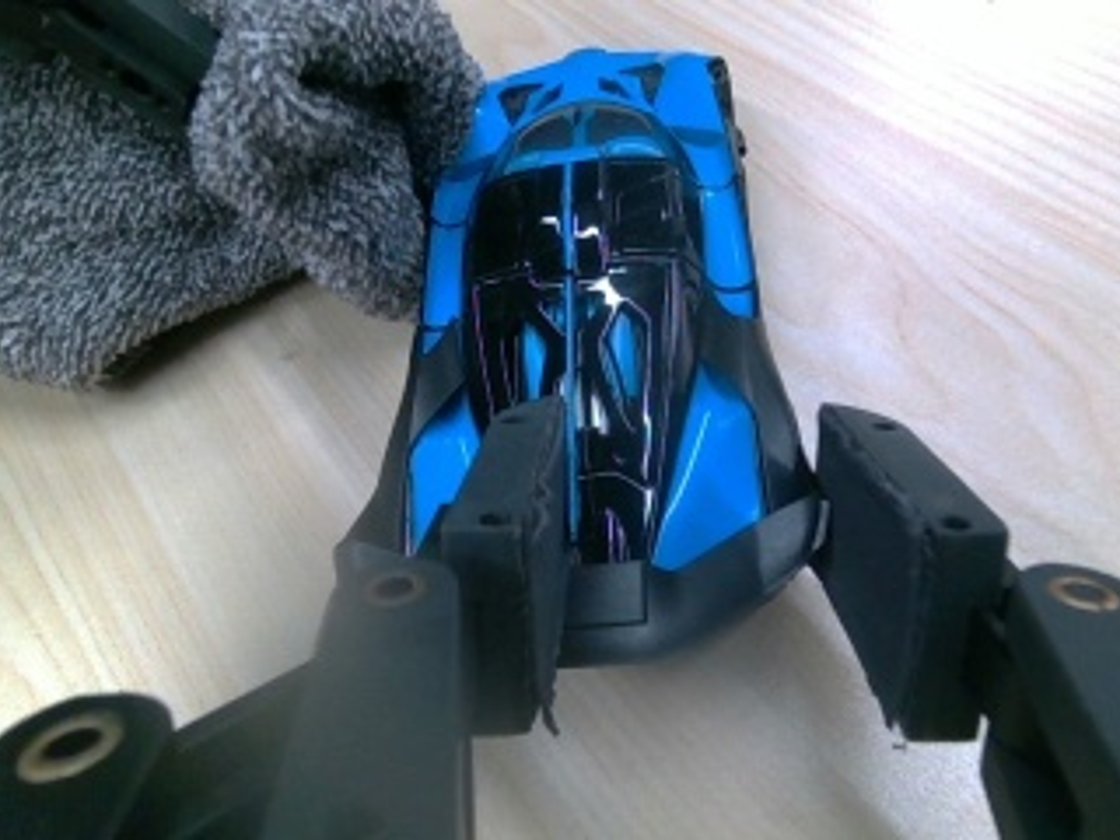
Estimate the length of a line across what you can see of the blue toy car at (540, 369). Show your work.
True size ≈ 6.0 cm
Edge pixels: (406, 398), (762, 322)
Apparent size = sqrt((762 - 406)^2 + (398 - 322)^2) = 364 px
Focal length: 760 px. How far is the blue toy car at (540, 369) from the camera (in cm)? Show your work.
Depth = focal length * true size / apparent size = 760 * 6.0 / 364 = 12.5 cm
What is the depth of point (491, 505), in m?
0.071
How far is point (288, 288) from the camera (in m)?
0.182
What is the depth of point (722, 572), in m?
0.089
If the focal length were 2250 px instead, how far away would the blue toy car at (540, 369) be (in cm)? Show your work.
Depth = focal length * true size / apparent size = 2250 * 6.0 / 364 = 37.1 cm
